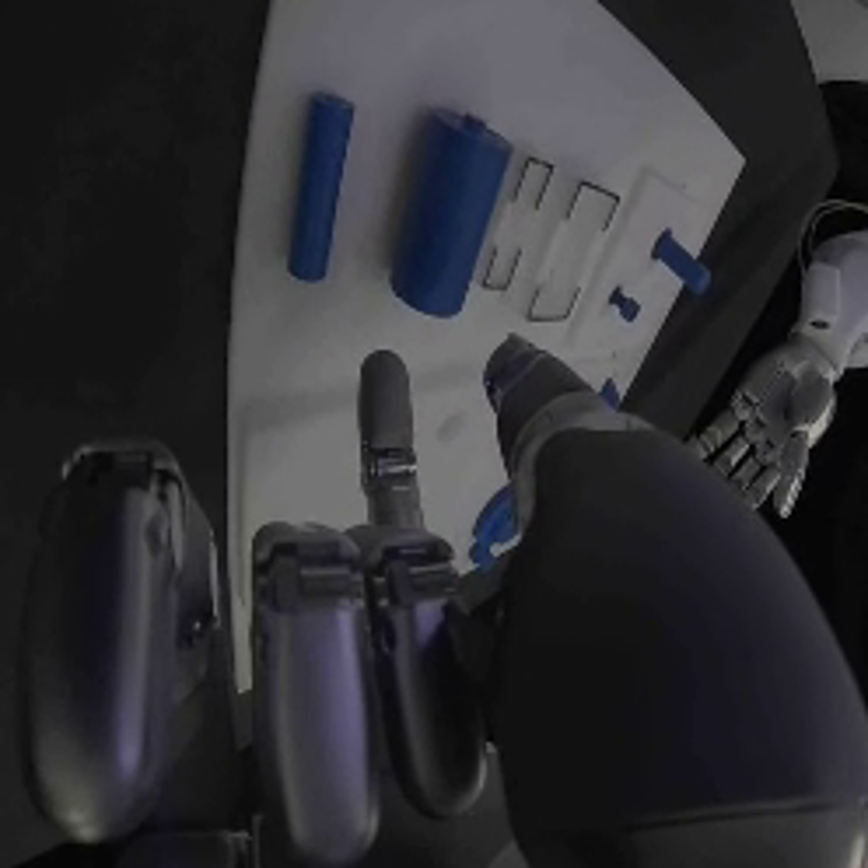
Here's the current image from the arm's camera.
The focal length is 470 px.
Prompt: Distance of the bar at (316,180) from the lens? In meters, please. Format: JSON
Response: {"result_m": 0.135}

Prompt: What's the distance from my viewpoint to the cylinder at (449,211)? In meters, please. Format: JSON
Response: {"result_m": 0.161}

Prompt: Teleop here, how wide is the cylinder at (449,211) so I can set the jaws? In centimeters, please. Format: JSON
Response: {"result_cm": 3.1}

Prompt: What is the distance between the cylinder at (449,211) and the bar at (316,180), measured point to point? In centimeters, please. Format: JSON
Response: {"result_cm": 4.9}

